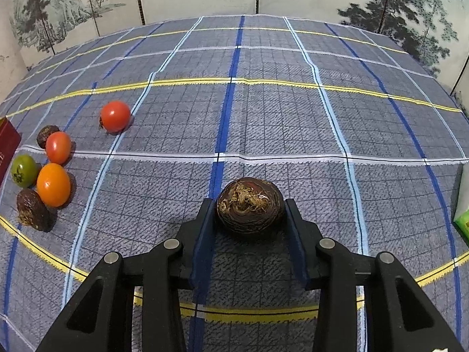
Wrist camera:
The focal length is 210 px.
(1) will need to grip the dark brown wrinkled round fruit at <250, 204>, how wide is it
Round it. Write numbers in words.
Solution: four centimetres
